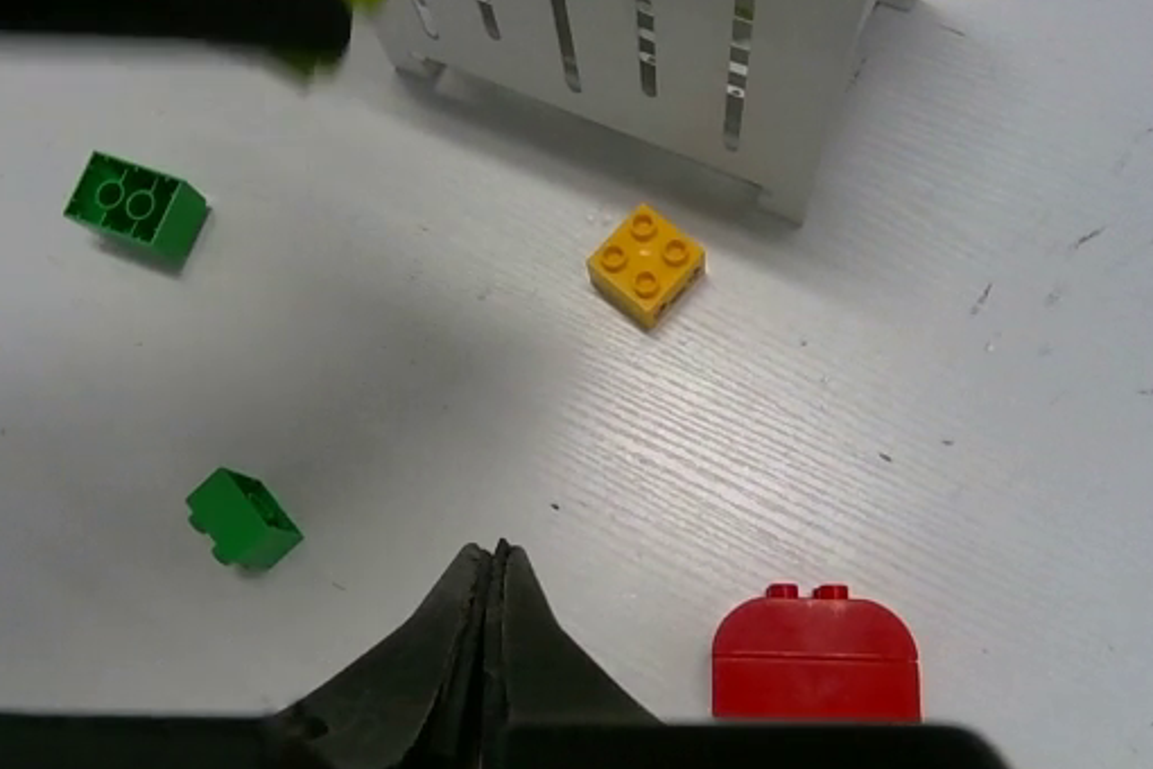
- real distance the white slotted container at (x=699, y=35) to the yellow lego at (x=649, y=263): 8.4 cm
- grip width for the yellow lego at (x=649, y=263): 3.5 cm
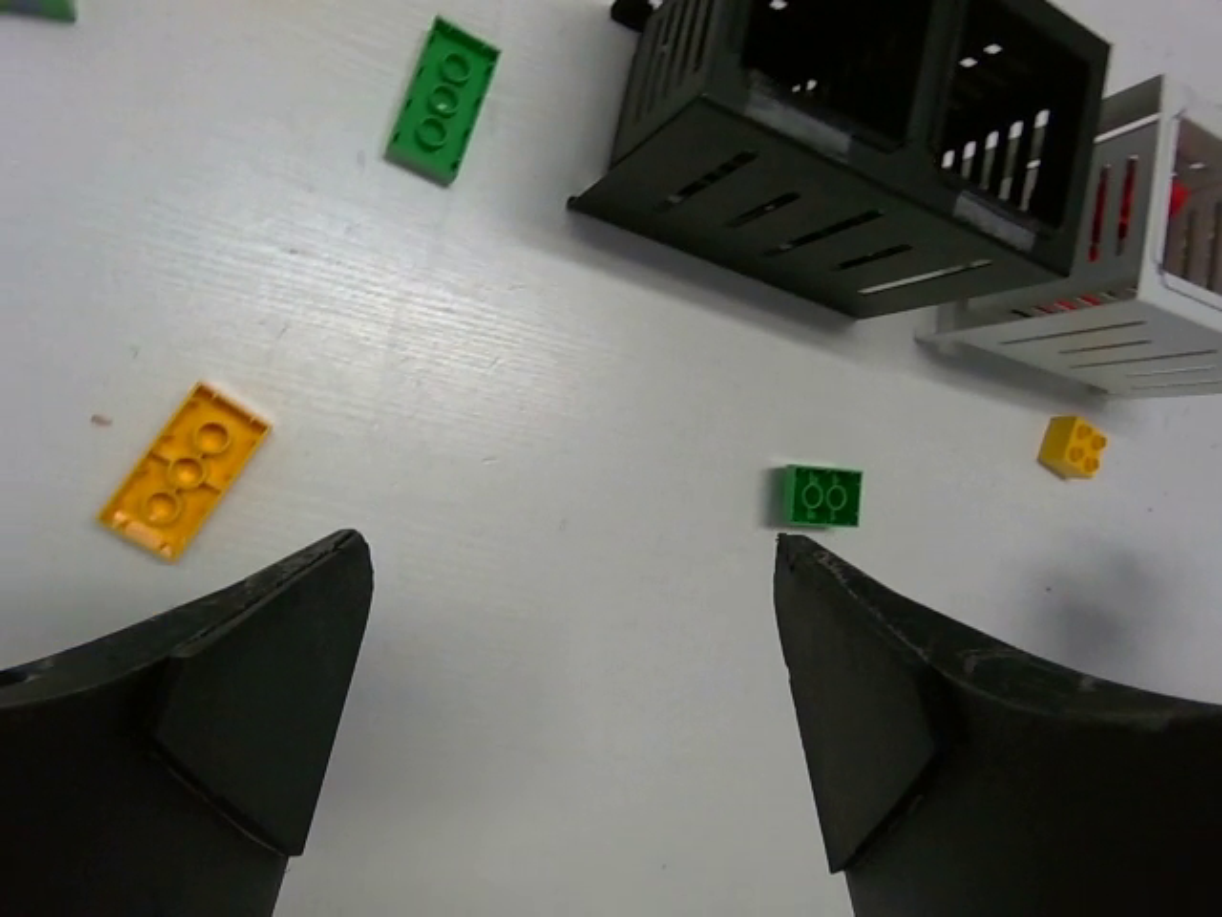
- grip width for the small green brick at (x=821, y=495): 3.1 cm
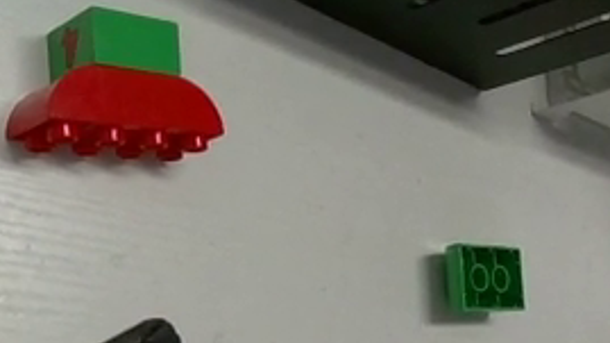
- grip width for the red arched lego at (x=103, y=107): 2.5 cm
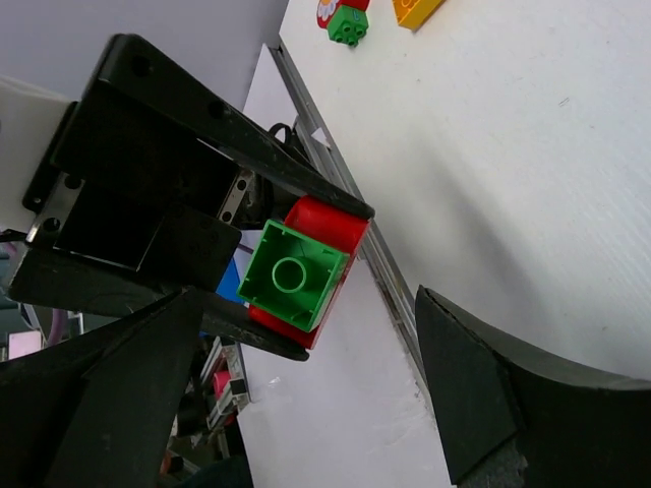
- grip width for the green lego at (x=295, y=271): 3.3 cm
